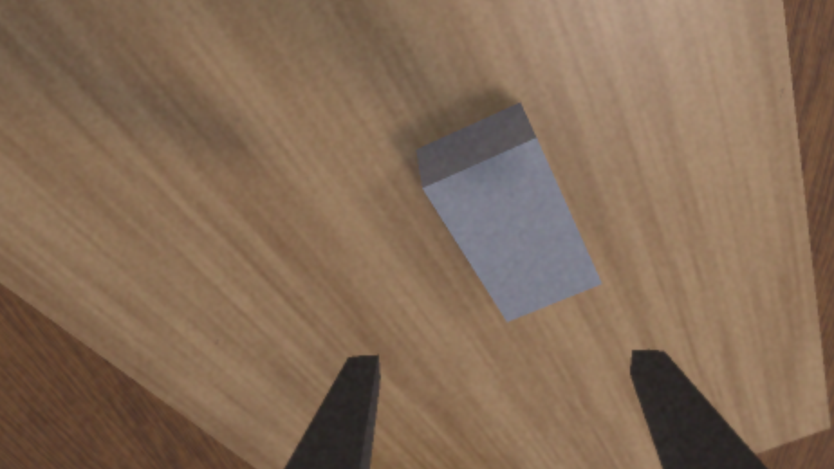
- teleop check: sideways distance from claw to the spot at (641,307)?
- right 2.2 inches
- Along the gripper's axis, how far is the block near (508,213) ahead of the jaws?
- 1.7 inches
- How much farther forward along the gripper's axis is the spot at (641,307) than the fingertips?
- 3.1 inches
